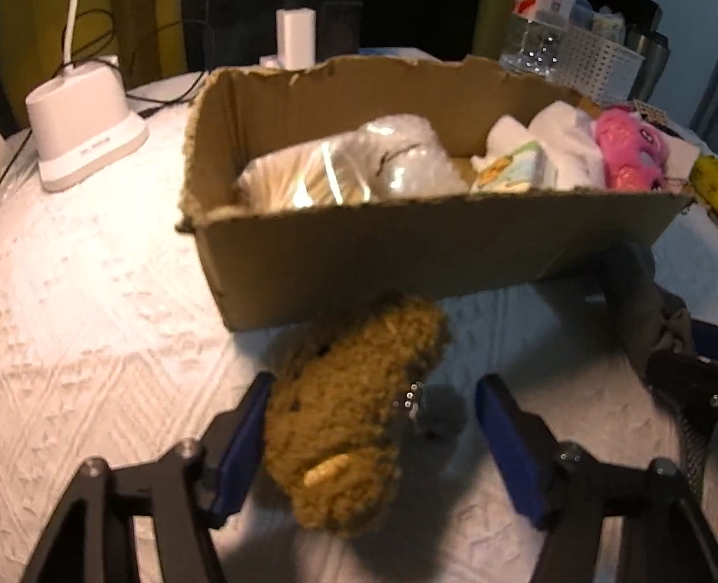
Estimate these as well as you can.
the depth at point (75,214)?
174 millimetres

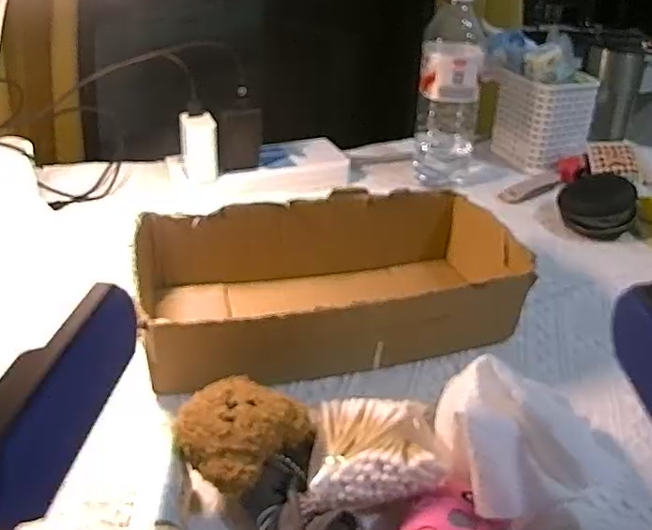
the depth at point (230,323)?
318 millimetres

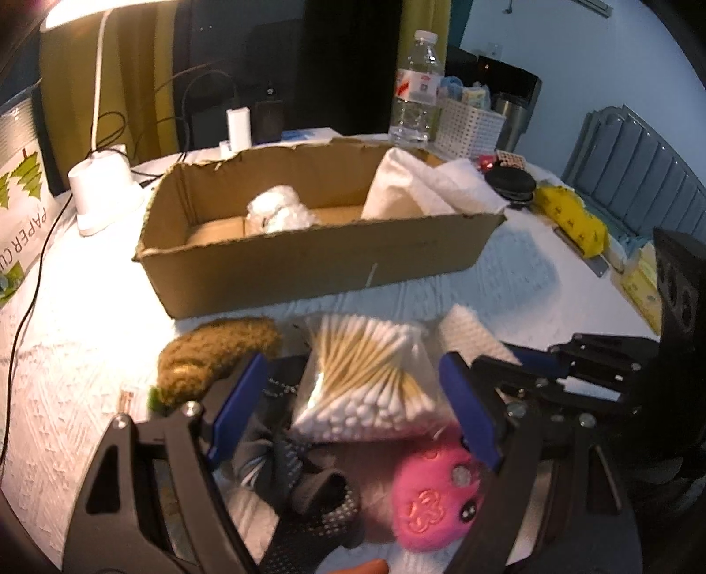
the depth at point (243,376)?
91 millimetres

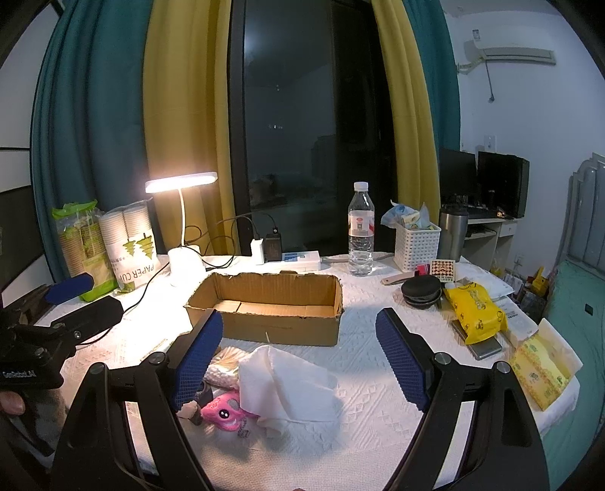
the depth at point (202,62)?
569 millimetres

